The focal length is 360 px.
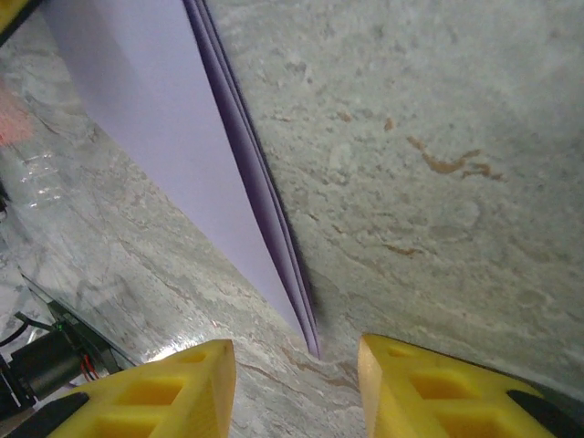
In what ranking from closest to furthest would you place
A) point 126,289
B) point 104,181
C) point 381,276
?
point 381,276, point 104,181, point 126,289

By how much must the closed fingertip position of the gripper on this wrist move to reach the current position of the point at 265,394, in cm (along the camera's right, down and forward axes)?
(-1.3, 3.9, 5.7)

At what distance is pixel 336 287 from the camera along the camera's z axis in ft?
0.305

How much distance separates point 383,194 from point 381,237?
1.0 centimetres

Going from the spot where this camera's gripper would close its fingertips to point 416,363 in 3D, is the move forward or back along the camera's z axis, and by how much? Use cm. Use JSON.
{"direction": "back", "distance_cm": 1.9}

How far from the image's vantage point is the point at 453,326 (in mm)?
74

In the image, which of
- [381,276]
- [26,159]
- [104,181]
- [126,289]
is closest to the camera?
[381,276]

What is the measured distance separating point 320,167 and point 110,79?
3.68 inches

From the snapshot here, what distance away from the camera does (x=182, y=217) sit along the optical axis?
0.439ft

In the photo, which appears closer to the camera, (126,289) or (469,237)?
(469,237)

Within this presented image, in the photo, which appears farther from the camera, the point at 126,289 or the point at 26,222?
the point at 26,222

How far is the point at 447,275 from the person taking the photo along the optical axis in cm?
7.0

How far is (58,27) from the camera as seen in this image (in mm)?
137

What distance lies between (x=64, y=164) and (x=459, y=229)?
21.7 cm

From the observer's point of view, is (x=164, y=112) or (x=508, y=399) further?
(x=164, y=112)

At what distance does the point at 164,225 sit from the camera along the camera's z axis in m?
0.147

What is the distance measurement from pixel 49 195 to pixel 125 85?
18.5 cm

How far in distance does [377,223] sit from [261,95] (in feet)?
0.130

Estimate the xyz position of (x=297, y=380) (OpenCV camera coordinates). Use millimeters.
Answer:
(1, 58, 127)

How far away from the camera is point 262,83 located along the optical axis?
0.081 m

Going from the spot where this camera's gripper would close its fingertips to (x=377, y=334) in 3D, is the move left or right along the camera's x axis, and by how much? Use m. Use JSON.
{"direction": "right", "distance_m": 0.020}

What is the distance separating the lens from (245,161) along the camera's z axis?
0.311 feet

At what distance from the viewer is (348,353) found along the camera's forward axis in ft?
0.331

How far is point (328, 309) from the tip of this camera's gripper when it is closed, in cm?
1.5

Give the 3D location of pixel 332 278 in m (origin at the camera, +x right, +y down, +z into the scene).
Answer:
(0.010, 0.015, 0.092)

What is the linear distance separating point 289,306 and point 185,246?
0.056 m

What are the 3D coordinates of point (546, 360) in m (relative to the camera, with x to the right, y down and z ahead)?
(0.046, 0.026, 0.064)
